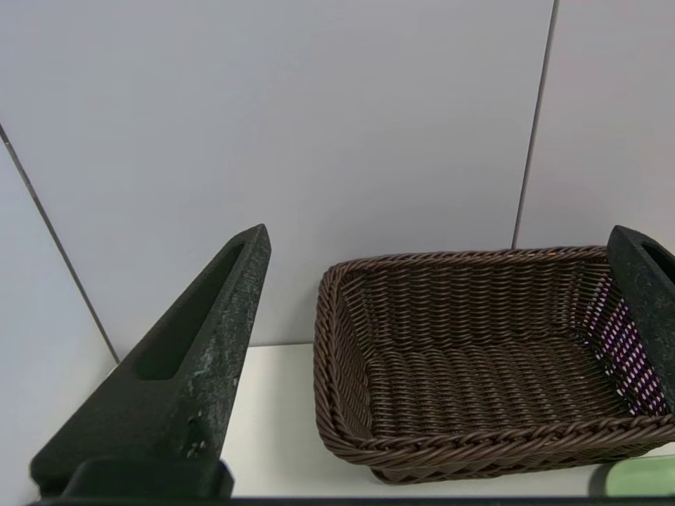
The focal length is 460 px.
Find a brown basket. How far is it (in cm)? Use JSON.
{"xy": [484, 377], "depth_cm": 43.3}
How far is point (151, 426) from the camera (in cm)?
6.2
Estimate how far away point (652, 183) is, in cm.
41.4
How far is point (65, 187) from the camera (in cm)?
37.0
